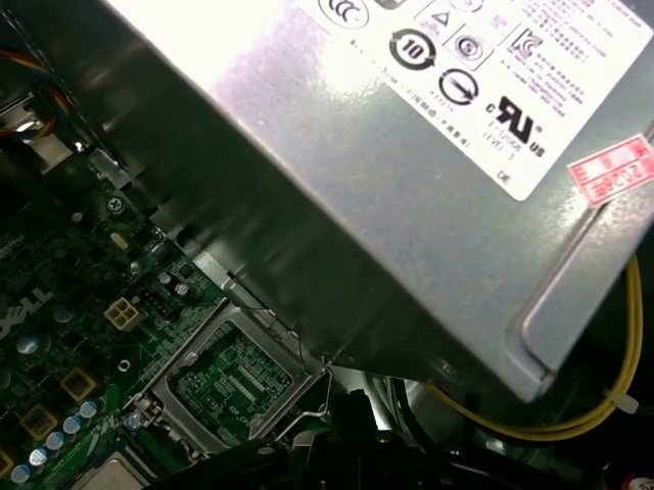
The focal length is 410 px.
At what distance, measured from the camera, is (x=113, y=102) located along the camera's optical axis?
9.2cm

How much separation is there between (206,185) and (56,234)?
12.6cm

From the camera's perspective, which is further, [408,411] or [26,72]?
[408,411]

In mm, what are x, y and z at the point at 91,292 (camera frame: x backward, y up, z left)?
(-170, -18, 100)

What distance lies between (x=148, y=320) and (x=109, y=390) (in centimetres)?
3.1

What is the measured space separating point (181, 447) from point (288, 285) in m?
0.102

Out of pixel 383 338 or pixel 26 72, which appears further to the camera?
pixel 26 72

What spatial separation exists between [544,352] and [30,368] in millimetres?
186

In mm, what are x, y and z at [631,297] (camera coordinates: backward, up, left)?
(-123, -15, -93)

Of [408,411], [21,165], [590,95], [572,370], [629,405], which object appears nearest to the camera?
[590,95]

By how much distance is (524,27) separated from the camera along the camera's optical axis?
60 millimetres

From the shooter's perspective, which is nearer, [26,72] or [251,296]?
[26,72]

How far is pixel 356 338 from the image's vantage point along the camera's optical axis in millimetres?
90

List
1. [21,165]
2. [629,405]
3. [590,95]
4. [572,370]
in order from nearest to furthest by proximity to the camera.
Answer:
1. [590,95]
2. [629,405]
3. [21,165]
4. [572,370]

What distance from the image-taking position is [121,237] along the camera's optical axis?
0.583ft

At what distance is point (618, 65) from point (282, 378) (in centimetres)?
15.6

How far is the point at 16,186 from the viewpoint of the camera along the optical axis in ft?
0.481

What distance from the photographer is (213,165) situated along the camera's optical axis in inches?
2.75

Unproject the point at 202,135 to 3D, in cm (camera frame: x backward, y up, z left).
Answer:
(-6.1, 1.7, 1.9)

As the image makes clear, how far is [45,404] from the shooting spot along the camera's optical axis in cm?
15.3

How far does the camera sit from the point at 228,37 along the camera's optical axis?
0.052 metres

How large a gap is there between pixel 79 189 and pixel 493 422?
19.1 centimetres

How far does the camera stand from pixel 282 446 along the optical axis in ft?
0.352
